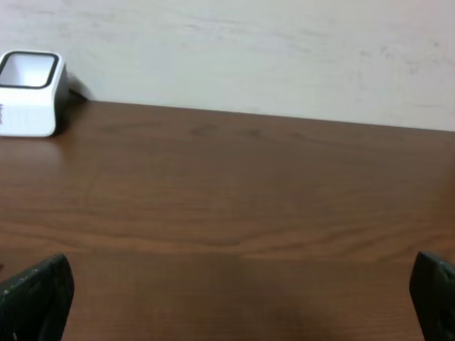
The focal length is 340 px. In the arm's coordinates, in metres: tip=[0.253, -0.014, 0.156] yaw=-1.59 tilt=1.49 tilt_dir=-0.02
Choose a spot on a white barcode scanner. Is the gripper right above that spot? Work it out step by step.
White barcode scanner: at (26, 88)
Where the gripper would land: below the picture
Offset right in the picture ≈ -0.266 m
Offset up in the picture ≈ 0.348 m
Picture right, in the arm's axes = (cos(yaw), sin(yaw)) = (cos(-1.59), sin(-1.59)) = (-0.019, -1.000)
Picture up, in the arm's axes = (-sin(yaw), cos(yaw)) = (1.000, -0.019)
Move = offset right * picture right + offset up * picture up = -0.266 * (-0.019, -1.000) + 0.348 * (1.000, -0.019) = (0.353, 0.259) m
Target = tip + move = (0.253, -0.014) + (0.353, 0.259) = (0.606, 0.245) m
Distance to move = sqrt(0.353^2 + 0.259^2) = 0.438 m
Lined up (within 0.02 m)? 0.438 >= 0.02, so no
